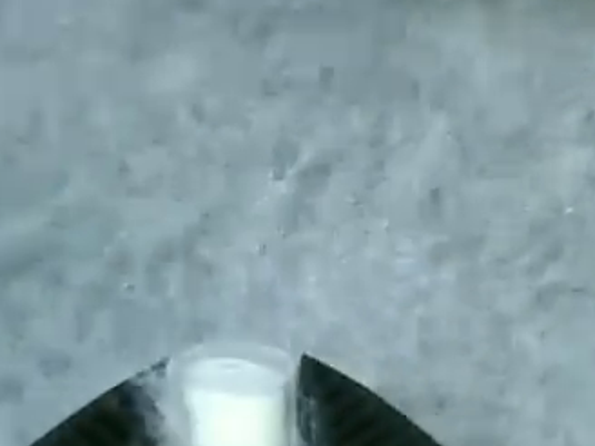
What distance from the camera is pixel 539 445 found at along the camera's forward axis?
0.155 meters

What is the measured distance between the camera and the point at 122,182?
13.7 cm

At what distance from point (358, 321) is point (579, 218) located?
4.0cm

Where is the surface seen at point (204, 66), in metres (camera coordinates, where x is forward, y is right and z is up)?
(0.131, -0.015, 0.025)

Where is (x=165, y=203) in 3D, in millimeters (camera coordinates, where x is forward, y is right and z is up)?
(138, -22, 3)

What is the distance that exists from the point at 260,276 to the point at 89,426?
0.042 m

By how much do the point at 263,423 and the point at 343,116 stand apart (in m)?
0.050

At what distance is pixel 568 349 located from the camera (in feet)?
0.487

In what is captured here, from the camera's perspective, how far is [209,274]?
143 millimetres

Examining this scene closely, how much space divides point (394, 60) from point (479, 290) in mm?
43

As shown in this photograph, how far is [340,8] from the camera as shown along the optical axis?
0.422 feet

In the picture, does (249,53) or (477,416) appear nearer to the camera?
(249,53)

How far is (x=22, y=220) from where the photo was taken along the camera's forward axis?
13.9 cm

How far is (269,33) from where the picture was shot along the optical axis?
130 millimetres

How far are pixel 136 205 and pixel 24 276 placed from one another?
0.025 metres

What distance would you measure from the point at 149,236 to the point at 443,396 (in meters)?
0.061

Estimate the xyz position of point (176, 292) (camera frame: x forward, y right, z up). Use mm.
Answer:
(143, -21, -12)

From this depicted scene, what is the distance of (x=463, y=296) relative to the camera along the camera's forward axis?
145 millimetres

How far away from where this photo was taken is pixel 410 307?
0.145 m
